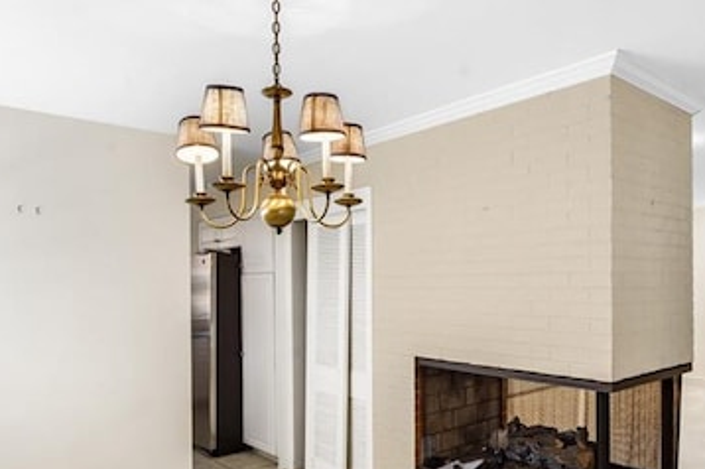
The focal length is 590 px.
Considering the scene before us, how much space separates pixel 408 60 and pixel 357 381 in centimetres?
228

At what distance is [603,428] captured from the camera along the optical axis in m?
2.54

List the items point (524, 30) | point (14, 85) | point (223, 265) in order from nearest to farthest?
point (524, 30)
point (14, 85)
point (223, 265)

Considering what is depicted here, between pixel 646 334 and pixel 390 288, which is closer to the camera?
pixel 646 334

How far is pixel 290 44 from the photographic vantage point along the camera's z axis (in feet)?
8.58

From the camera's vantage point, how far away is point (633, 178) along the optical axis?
9.06 feet

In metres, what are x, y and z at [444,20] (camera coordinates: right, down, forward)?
(0.37, -0.82, 2.40)

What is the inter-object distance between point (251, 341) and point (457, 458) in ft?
8.16

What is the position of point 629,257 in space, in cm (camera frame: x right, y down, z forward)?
(131, 11, 270)

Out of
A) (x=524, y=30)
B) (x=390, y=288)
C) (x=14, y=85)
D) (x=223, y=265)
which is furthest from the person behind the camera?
(x=223, y=265)

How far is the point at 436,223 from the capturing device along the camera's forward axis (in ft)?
11.4

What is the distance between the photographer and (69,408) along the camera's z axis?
3.44 m

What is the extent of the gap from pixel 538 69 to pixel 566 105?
0.21 m

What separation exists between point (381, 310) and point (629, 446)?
1.69 metres

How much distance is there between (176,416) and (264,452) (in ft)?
4.85

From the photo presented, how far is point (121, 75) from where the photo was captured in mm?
3013

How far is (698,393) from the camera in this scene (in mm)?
7175

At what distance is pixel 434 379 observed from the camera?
3458 millimetres

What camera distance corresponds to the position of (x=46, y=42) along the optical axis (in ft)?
8.72

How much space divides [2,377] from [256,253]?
233 cm

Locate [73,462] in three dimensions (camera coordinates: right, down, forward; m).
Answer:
(-1.63, 1.35, 3.41)

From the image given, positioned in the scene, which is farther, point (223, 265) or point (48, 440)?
point (223, 265)
